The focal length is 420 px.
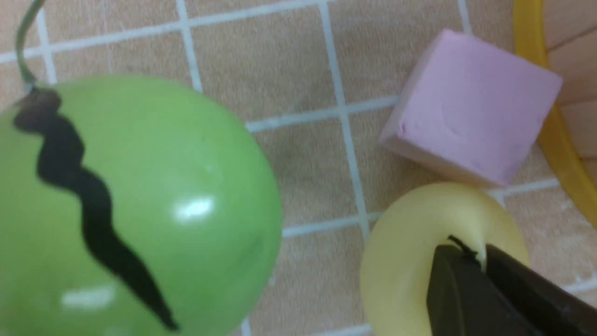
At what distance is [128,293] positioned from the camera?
77 millimetres

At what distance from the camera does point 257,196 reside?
0.093 meters

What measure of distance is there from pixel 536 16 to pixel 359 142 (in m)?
0.067

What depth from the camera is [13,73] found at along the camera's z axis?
14.3 centimetres

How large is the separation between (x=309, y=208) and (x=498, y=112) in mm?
67

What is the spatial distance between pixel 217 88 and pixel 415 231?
0.264 feet

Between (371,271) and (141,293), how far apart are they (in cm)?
6.9

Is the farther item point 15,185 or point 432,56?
point 432,56

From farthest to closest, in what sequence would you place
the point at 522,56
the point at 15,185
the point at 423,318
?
the point at 522,56 → the point at 423,318 → the point at 15,185

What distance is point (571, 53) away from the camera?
0.387ft

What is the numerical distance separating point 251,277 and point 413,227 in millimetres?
50

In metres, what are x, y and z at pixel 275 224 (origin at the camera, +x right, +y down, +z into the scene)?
(-0.006, 0.012, 0.100)

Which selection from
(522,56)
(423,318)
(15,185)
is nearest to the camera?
(15,185)

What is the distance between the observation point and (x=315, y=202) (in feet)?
0.482

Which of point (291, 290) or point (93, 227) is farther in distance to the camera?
point (291, 290)

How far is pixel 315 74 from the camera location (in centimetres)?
14.5

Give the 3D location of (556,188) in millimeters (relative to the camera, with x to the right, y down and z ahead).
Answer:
(90, 5, 148)

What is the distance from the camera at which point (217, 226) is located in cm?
8.5

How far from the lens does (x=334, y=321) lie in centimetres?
14.9

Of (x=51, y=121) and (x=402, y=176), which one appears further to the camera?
(x=402, y=176)

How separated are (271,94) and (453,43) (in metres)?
0.061

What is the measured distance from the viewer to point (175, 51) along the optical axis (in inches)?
5.67

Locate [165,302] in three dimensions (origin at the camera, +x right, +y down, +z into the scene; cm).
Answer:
(-2.6, 2.5, 8.0)
